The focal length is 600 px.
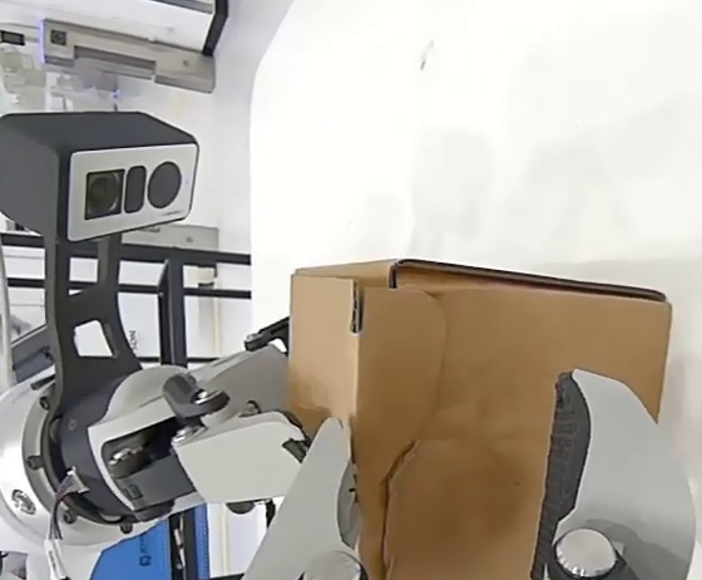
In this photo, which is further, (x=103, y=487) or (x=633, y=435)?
(x=103, y=487)

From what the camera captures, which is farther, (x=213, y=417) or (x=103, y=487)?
(x=103, y=487)

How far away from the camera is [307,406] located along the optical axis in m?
0.154

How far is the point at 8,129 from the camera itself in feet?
0.734

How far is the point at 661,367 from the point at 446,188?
15.1cm

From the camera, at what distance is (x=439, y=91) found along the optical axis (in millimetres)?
290

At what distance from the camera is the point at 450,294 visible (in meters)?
0.127

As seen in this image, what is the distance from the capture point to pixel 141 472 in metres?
0.213

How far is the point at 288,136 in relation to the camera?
0.529 meters

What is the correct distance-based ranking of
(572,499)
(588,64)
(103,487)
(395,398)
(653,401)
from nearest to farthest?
(572,499), (395,398), (653,401), (588,64), (103,487)

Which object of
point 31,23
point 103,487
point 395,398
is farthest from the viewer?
point 31,23

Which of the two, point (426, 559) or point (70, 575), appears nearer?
point (426, 559)

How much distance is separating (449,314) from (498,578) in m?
0.065

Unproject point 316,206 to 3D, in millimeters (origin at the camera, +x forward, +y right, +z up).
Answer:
(464, -27, 55)

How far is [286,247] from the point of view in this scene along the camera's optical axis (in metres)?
0.533

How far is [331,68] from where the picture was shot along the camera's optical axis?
43.4 cm

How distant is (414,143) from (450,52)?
48mm

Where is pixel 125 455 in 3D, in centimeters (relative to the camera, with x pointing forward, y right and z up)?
(21.6, -7.7, -5.7)

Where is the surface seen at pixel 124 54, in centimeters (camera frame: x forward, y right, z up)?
(377.5, -118.0, 119.7)

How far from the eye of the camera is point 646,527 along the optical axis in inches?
3.07

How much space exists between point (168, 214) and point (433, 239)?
0.108 m

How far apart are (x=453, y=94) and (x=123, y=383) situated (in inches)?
6.96

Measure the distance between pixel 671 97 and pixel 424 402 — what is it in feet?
0.353
